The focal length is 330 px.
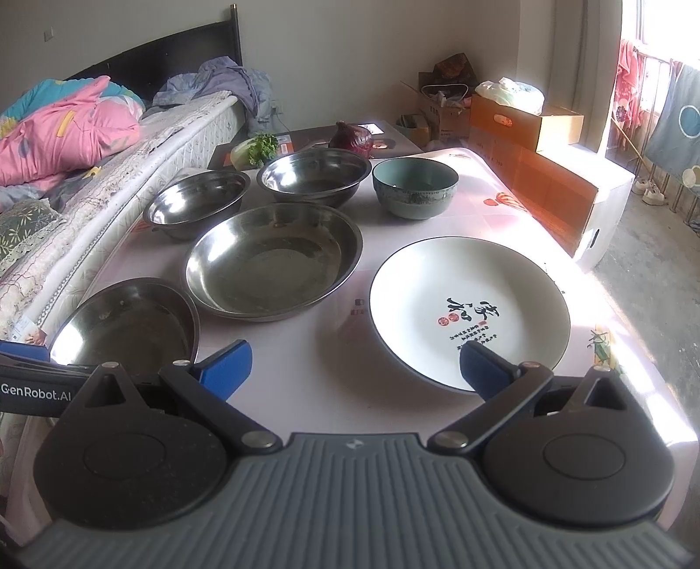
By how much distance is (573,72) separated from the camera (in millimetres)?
1032

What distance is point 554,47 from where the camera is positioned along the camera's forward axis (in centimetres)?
104.2

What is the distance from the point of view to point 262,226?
399 mm

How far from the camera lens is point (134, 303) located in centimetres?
29.5

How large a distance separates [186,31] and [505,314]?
2.059m

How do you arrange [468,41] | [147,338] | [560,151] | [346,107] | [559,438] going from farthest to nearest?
[346,107] → [468,41] → [560,151] → [147,338] → [559,438]

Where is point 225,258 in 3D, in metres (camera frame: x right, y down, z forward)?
(-0.151, -0.012, 0.366)

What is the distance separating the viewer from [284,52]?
1532 mm

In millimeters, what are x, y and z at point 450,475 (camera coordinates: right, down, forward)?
(16, 35, 46)

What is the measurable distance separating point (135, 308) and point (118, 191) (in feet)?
1.314

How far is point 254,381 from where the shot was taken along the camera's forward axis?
250 mm

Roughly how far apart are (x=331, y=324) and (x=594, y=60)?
1517 millimetres

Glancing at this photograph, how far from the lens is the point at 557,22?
0.949 m

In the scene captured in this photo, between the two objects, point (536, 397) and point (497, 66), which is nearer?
point (536, 397)

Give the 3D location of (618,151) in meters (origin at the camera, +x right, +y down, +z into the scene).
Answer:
(1.859, -0.822, 1.632)

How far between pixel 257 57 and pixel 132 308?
178.6 centimetres

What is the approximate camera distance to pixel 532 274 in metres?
0.293

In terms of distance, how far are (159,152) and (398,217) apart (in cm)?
66.5

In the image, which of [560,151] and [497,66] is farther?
[497,66]

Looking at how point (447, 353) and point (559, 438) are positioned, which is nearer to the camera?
point (559, 438)

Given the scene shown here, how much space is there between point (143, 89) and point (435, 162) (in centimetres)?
195.2

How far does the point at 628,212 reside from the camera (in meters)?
1.358

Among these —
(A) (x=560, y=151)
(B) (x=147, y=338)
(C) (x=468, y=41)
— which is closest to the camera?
(B) (x=147, y=338)
